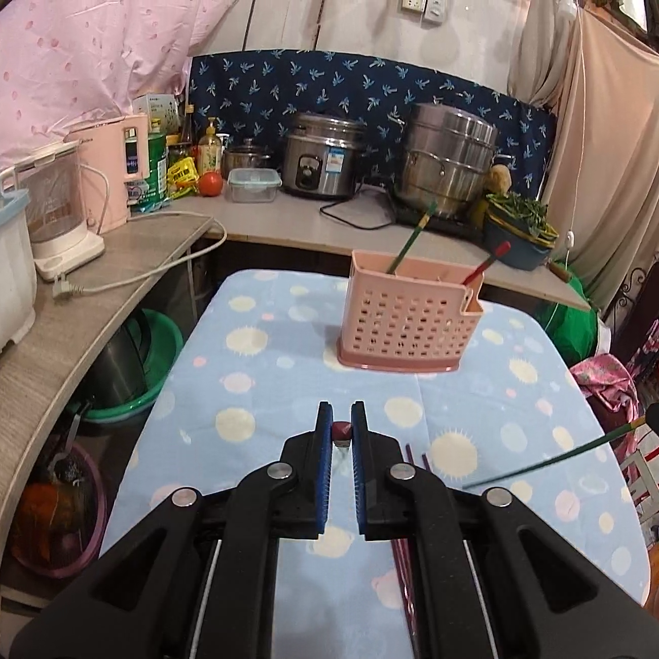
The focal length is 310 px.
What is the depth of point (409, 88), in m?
0.85
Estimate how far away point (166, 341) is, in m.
0.66
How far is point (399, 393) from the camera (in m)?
0.40
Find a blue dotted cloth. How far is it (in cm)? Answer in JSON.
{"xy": [252, 376], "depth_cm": 38.7}
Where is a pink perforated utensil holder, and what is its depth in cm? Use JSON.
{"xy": [415, 319], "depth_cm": 38.2}
